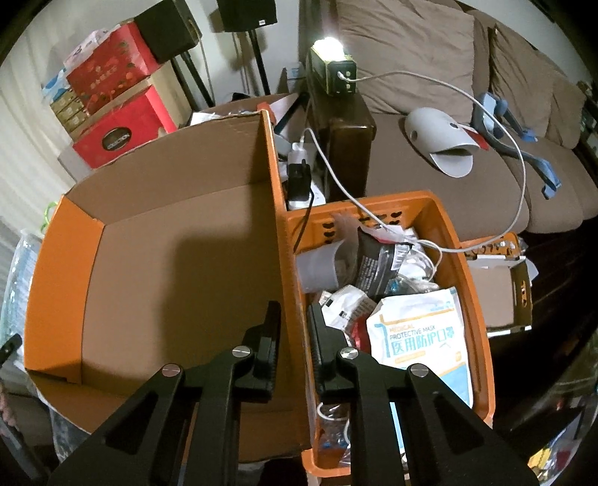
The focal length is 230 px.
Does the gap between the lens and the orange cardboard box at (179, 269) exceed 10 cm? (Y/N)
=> Y
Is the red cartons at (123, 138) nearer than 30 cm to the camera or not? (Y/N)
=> N
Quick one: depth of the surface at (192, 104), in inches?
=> 30.8 in
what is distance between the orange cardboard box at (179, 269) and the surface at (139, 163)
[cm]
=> 13.1 cm
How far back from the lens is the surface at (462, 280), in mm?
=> 233 mm
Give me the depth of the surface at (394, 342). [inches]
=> 8.1 in
